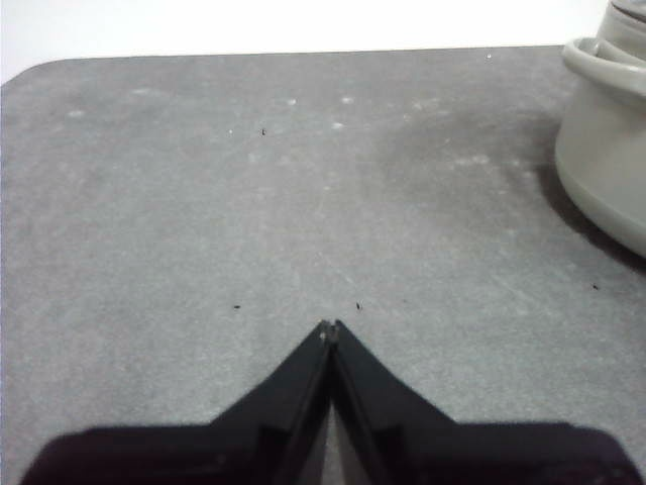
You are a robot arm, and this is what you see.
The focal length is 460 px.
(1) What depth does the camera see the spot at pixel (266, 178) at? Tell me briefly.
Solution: From where the picture was taken, the spot at pixel (266, 178) is about 39.3cm away.
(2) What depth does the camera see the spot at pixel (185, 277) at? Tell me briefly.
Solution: From where the picture was taken, the spot at pixel (185, 277) is about 29.5cm away.
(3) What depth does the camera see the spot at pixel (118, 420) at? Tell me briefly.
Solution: From where the picture was taken, the spot at pixel (118, 420) is about 21.8cm away.
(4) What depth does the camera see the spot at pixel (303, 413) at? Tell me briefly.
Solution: From where the picture was taken, the spot at pixel (303, 413) is about 8.2cm away.
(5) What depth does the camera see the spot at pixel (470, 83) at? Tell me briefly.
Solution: From where the picture was taken, the spot at pixel (470, 83) is about 56.6cm away.
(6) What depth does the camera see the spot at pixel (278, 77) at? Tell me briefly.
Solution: From where the picture was taken, the spot at pixel (278, 77) is about 59.1cm away.
